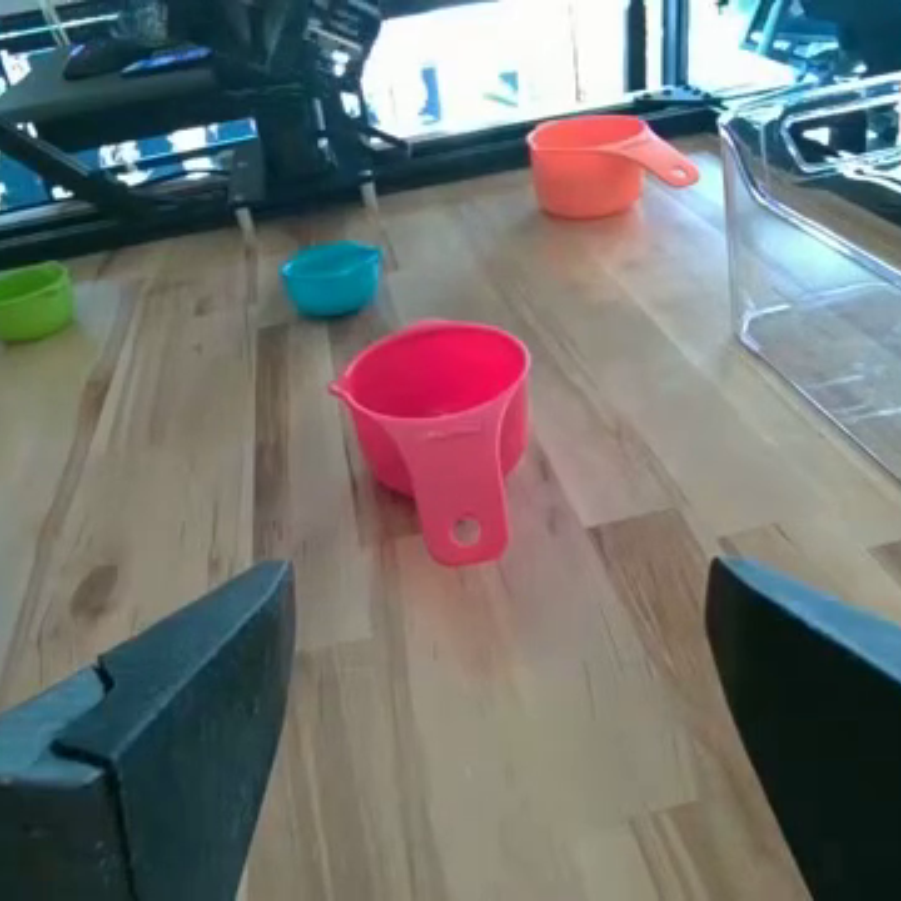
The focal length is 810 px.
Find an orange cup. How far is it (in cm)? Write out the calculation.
Location: (594, 151)
Endpoints: (535, 176), (675, 152)
Size in pixels = √((675 - 535)² + (176 - 152)²) = 142 px
Real size ≈ 10.0 cm
Depth = focal length × real size / size in pixels = 810 × 10.0 / 142 = 57.0 cm
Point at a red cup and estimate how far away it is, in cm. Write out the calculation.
Location: (431, 389)
Endpoints: (378, 479), (526, 405)
Size in pixels = √((526 - 378)² + (479 - 405)²) = 165 px
Real size ≈ 7.0 cm
Depth = focal length × real size / size in pixels = 810 × 7.0 / 165 = 34.4 cm
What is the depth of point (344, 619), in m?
0.298
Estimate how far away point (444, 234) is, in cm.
61.0
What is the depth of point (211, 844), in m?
0.076
